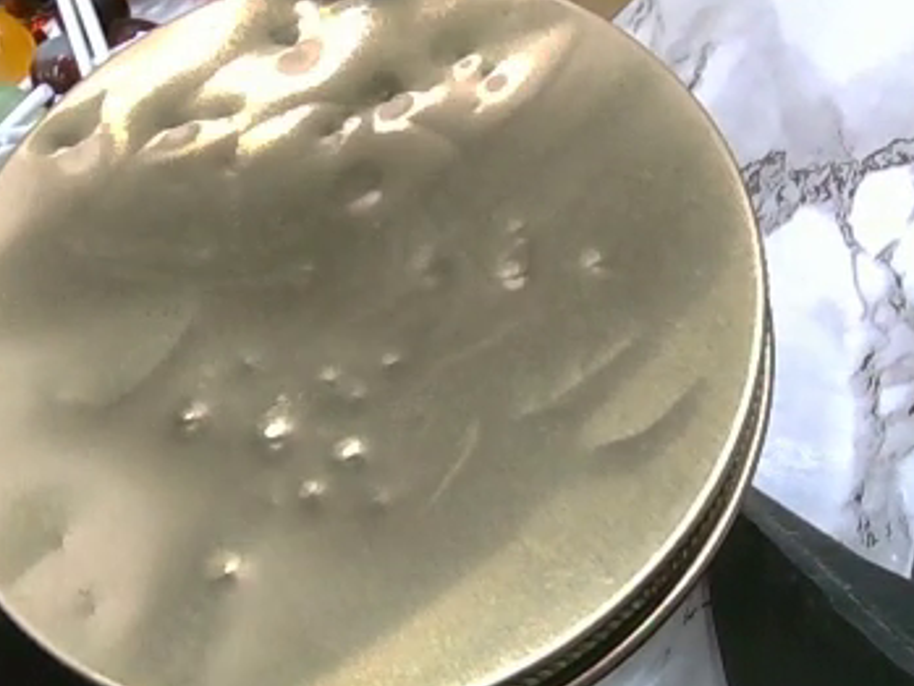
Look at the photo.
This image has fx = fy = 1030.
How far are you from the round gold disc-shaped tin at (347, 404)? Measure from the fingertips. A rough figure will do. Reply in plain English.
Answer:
That's about 59mm.
